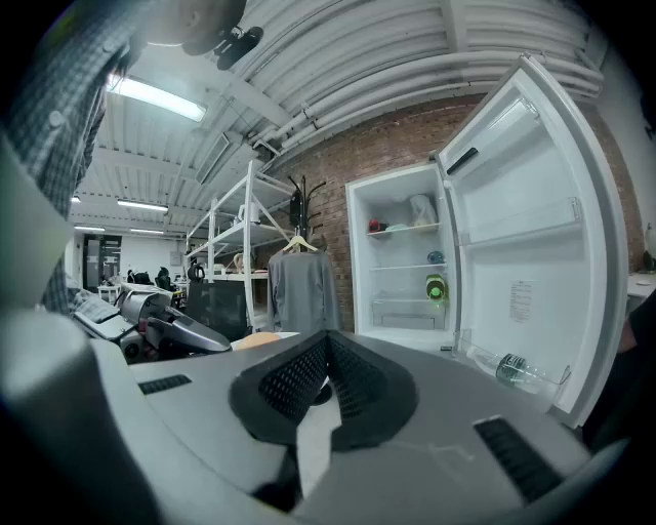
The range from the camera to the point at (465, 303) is 40.9cm.
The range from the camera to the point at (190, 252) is 266.5cm.
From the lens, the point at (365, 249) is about 82.1cm away.
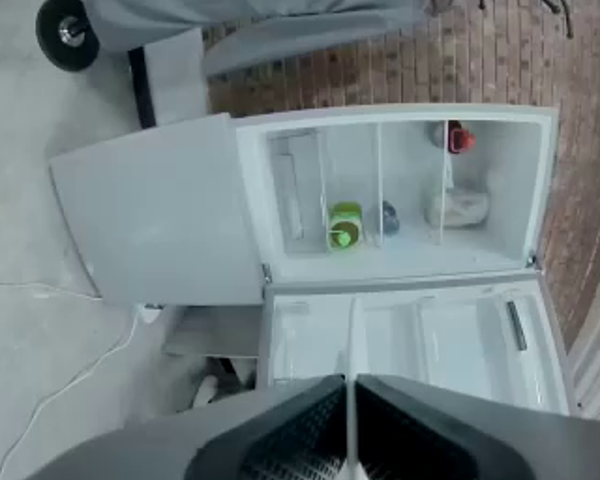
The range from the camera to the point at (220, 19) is 63.5cm.
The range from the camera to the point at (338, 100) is 107.5cm.
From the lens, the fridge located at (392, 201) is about 109.8cm away.
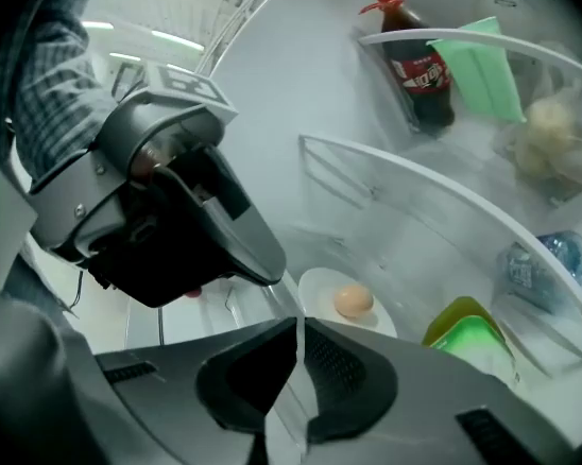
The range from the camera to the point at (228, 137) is 18.9cm.
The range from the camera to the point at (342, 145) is 16.5cm.
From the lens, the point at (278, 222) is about 31.5cm away.
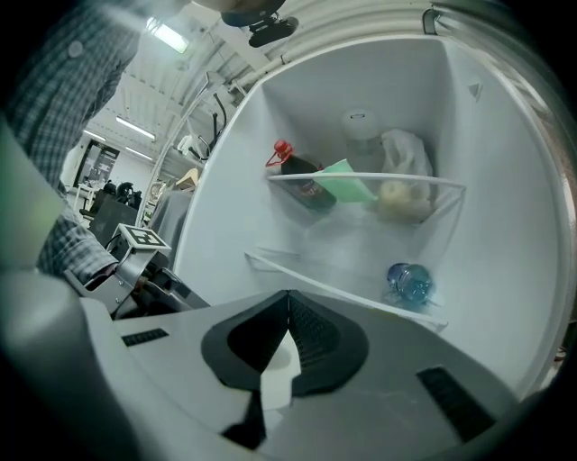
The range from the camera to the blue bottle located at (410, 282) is 20.0cm.
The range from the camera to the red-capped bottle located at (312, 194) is 38.5cm.
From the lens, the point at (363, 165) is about 40.1cm away.
